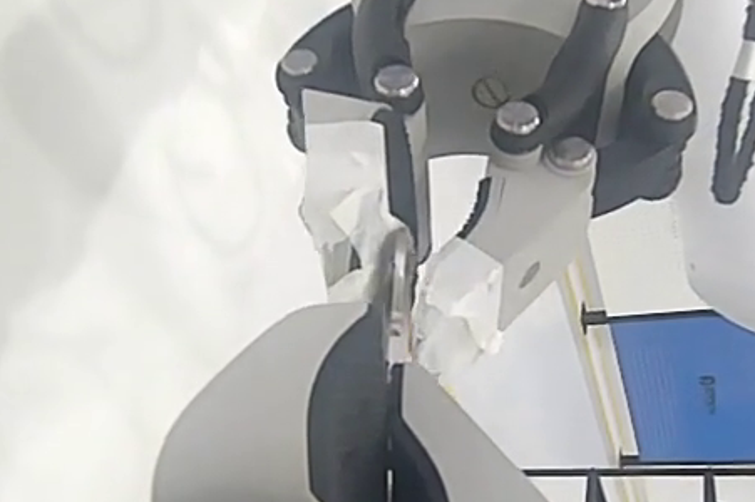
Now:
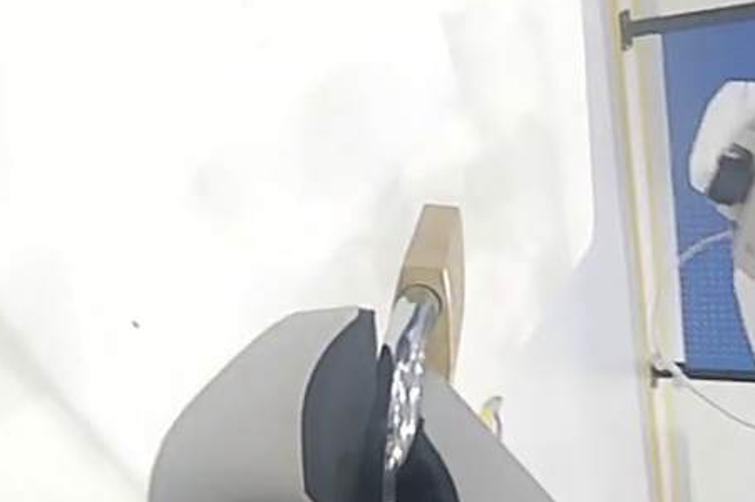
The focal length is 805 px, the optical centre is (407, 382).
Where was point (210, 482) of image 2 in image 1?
moved
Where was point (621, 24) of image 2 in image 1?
out of view
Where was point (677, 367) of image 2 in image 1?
hidden
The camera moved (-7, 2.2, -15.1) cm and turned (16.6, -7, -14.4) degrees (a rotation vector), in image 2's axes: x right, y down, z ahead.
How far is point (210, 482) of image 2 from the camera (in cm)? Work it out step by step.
In image 1: it moved, so can't triangulate
Estimated depth ≈ 9.6 cm
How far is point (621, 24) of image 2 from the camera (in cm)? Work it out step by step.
In image 1: out of view, so can't triangulate
Estimated depth ≈ 298.6 cm
